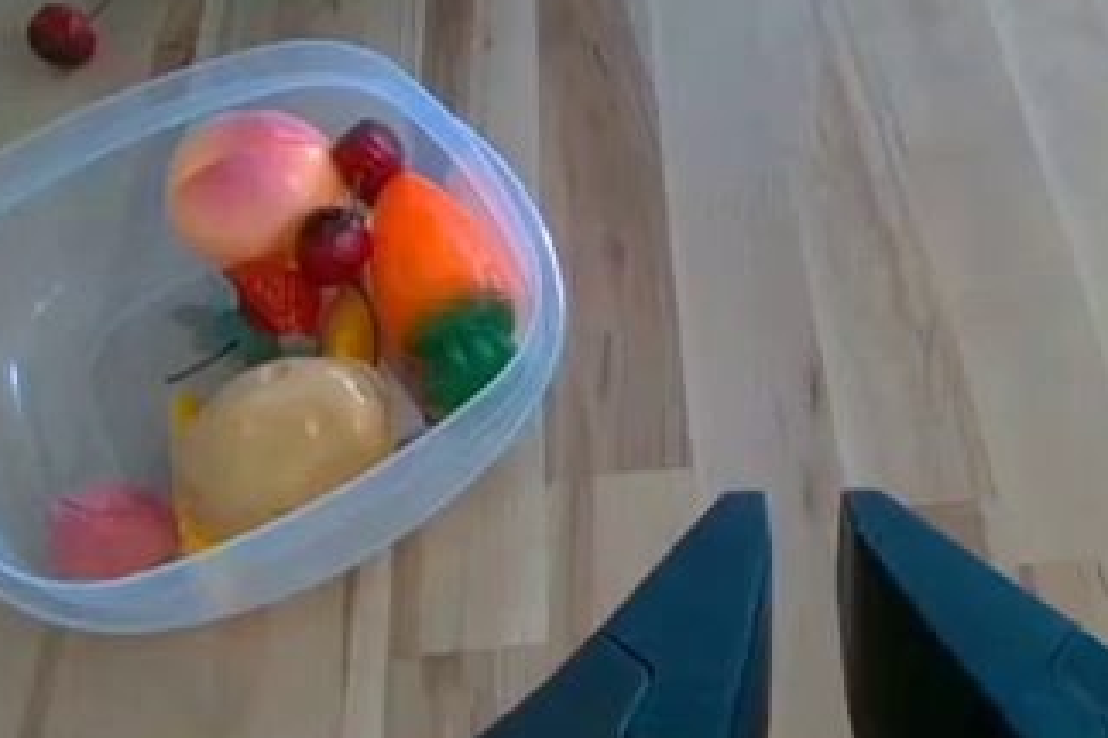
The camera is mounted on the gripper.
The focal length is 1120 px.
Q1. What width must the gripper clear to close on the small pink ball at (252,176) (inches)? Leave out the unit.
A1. 2.0

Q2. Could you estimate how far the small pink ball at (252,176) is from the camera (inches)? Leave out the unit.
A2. 13.1

